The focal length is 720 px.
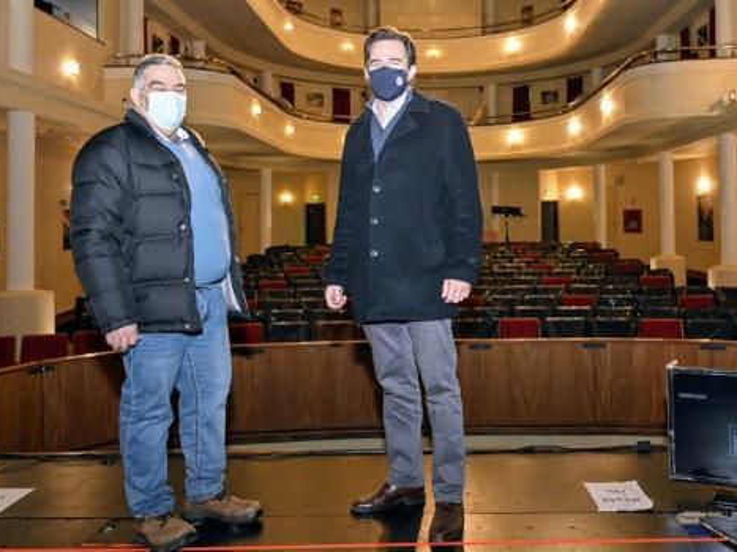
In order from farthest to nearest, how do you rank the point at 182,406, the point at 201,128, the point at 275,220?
the point at 275,220 > the point at 201,128 > the point at 182,406

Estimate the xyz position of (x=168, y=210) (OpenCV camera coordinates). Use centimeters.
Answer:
(-71, -23, 266)

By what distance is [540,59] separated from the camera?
74.0ft

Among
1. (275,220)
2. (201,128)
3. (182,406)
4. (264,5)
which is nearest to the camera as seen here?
(182,406)

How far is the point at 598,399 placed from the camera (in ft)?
20.0

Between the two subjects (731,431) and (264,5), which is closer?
(731,431)

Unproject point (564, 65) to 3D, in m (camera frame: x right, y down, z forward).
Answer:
(6.57, -7.08, 23.74)

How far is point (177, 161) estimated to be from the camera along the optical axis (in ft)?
8.93

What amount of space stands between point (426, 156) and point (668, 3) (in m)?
16.9

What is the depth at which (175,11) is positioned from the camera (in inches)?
714

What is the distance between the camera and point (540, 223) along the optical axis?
25.6m

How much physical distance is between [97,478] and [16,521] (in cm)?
51

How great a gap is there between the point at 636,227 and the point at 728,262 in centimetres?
945

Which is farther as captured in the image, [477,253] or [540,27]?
[540,27]

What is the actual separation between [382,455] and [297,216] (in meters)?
23.5

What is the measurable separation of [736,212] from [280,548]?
1336 centimetres

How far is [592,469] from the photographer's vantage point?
3.24 metres

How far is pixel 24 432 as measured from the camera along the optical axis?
5330 millimetres

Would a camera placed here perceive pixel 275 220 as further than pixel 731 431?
Yes

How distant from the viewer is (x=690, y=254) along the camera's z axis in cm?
1981

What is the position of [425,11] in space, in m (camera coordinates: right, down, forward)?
(2.19, -10.12, 27.54)

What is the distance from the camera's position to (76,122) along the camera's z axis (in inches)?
465

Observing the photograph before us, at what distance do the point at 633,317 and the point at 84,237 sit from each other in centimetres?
613
